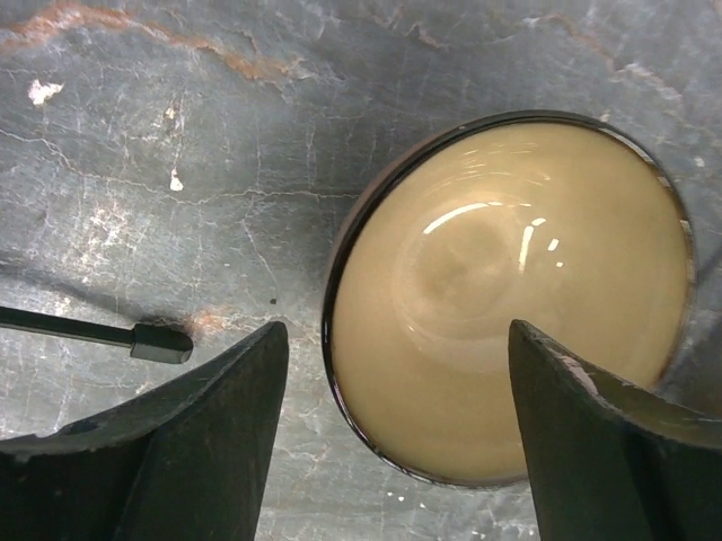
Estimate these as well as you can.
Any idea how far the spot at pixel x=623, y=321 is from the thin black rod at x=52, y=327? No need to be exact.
8 in.
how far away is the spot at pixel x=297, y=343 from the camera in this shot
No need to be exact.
8 in.
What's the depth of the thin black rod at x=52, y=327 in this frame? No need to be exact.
7 in.
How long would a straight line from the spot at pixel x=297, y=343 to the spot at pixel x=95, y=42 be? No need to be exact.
5 in.
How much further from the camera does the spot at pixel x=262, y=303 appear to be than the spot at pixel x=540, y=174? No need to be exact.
2 in.
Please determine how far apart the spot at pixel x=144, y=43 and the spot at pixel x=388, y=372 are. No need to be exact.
6 in.
